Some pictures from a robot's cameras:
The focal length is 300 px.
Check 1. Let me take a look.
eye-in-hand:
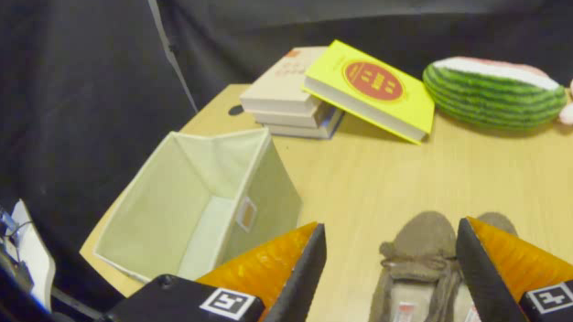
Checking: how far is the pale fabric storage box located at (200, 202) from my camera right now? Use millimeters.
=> 529 mm
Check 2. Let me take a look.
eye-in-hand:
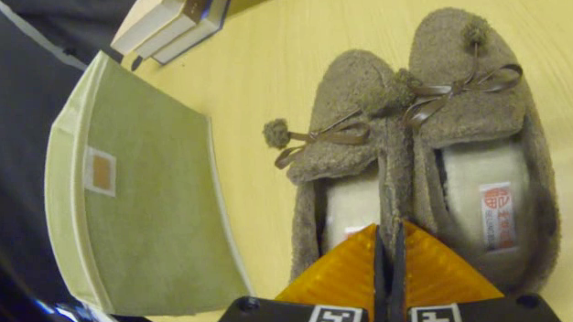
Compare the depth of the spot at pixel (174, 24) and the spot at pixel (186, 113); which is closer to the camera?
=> The spot at pixel (186, 113)
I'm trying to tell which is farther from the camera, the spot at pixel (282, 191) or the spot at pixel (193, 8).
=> The spot at pixel (193, 8)
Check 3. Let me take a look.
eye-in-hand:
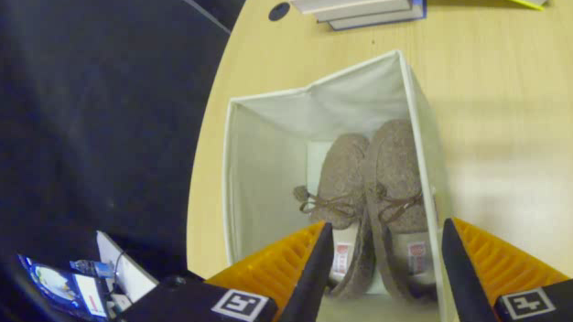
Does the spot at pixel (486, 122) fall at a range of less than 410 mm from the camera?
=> Yes
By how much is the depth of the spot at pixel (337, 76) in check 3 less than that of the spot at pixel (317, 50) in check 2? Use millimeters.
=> 71 mm
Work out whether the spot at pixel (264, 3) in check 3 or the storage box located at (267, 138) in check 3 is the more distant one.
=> The spot at pixel (264, 3) in check 3
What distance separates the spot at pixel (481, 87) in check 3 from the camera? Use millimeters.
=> 304 mm
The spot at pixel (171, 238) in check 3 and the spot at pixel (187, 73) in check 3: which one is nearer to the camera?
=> The spot at pixel (187, 73) in check 3
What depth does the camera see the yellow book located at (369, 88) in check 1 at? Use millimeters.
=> 529 mm
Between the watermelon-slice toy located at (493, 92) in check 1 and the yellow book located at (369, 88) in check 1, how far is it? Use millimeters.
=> 236 mm
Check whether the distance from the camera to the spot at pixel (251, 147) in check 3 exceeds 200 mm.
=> Yes
